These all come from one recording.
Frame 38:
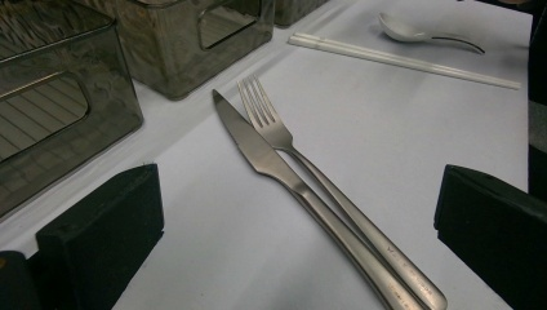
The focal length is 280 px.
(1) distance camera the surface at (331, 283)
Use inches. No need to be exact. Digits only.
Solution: 6
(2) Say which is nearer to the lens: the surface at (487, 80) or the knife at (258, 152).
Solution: knife at (258, 152)
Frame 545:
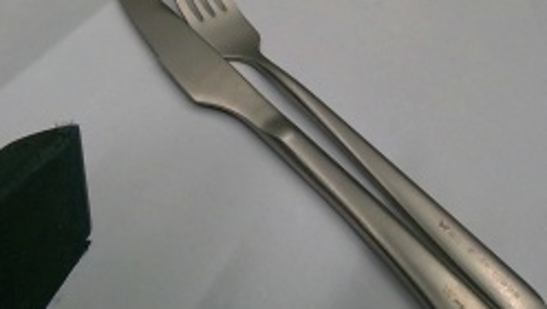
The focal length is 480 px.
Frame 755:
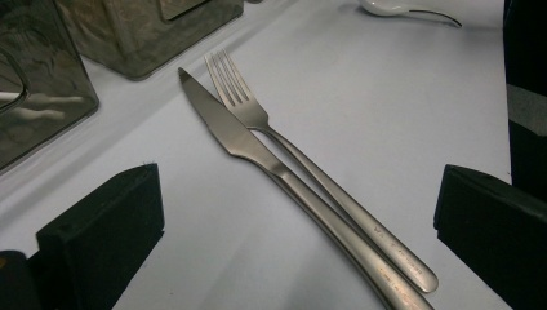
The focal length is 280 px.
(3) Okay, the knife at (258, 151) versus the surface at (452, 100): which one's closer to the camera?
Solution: knife at (258, 151)
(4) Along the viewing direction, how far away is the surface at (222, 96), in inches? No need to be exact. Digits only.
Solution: 8
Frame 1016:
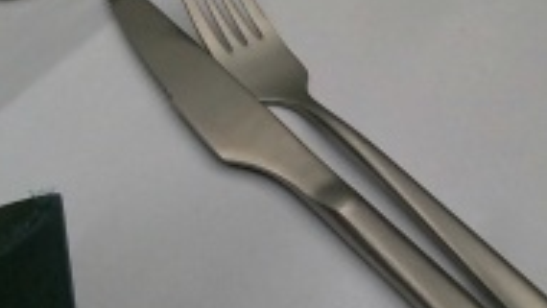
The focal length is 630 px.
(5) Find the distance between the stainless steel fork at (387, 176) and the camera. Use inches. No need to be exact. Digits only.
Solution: 7
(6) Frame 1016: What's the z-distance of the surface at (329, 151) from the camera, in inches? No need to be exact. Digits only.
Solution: 7
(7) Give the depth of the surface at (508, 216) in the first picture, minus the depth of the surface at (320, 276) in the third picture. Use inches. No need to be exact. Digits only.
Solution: -3
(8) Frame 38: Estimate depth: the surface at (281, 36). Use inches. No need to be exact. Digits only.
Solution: 13
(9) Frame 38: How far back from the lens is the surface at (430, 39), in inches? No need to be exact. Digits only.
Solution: 14
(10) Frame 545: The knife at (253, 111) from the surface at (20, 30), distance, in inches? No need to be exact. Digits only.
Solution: 4
